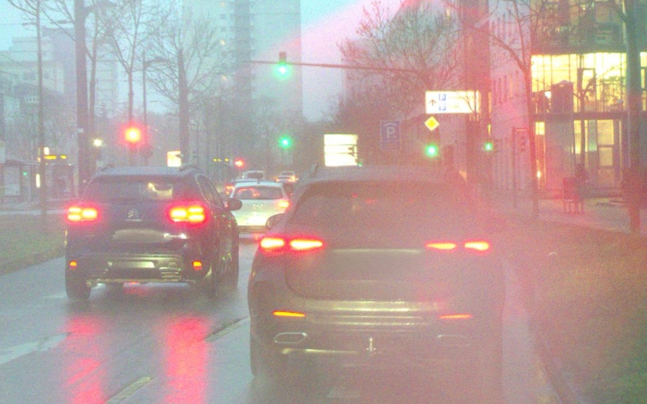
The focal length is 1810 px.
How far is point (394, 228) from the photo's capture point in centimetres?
1232

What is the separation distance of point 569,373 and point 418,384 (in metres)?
1.04

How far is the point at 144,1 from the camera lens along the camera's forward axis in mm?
56650

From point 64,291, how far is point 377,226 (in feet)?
31.6

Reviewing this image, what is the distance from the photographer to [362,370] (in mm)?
12302

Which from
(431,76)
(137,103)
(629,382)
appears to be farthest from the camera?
(431,76)

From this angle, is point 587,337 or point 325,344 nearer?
point 325,344

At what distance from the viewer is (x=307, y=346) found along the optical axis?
40.5 feet

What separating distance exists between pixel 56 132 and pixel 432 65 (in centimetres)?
2567

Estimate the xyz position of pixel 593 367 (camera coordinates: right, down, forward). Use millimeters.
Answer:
(1877, 1142, 12578)

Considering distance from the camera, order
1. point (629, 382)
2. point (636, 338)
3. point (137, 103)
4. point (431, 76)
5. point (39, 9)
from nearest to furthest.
point (629, 382) < point (636, 338) < point (137, 103) < point (39, 9) < point (431, 76)

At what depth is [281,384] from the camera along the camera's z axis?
40.4 feet

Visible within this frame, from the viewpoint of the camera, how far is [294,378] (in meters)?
12.3

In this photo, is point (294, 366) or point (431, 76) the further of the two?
point (431, 76)

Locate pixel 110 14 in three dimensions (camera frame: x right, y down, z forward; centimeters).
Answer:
(-664, -580, 5635)

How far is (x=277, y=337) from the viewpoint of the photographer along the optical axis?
12.3 m

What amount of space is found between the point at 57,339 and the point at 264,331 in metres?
9.14

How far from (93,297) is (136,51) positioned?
4908cm

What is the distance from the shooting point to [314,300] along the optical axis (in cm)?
1232

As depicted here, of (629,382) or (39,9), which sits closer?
(629,382)

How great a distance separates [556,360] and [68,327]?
995 centimetres

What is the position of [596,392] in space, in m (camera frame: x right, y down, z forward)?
(1.82, 1.26, 12.09)

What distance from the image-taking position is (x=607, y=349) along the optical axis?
43.8ft
